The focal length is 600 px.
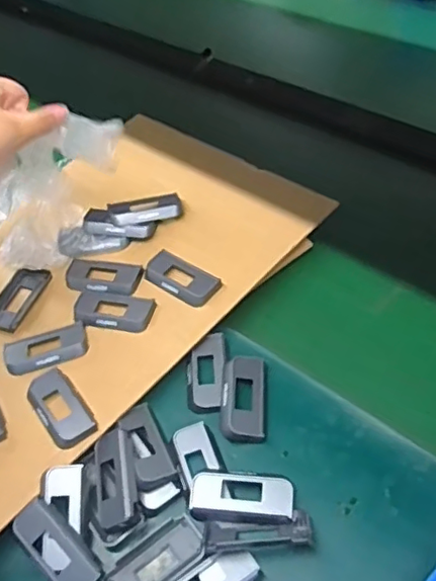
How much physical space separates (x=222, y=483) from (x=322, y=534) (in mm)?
81

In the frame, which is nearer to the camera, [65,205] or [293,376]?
[293,376]

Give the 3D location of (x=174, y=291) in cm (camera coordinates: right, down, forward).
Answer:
(-4.1, 0.1, 56.1)

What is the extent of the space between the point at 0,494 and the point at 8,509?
0.01m

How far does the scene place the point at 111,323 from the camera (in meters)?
0.55

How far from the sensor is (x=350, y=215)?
82.3 cm

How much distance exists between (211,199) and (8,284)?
0.23 metres

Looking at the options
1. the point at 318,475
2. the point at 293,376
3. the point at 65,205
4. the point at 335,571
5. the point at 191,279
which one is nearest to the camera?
the point at 335,571

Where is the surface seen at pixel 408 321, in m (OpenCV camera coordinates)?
(0.178, 0.029, 0.574)

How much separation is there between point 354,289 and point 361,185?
27.0 cm

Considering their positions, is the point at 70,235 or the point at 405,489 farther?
the point at 70,235

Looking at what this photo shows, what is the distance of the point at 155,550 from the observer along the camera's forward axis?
17.01 inches

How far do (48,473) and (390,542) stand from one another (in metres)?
0.26

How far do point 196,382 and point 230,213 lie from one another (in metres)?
0.20

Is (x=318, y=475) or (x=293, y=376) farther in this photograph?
(x=293, y=376)

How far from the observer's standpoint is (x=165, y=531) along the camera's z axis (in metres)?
0.44

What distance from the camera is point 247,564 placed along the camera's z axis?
408mm

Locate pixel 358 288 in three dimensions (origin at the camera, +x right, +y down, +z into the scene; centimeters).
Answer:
(13.6, -0.1, 59.3)

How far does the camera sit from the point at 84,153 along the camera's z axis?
56.1cm

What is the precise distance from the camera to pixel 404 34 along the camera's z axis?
0.92 meters

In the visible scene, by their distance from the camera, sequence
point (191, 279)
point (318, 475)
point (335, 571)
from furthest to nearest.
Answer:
point (191, 279) > point (318, 475) > point (335, 571)

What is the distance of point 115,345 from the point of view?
536 millimetres

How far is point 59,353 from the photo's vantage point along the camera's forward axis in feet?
1.75
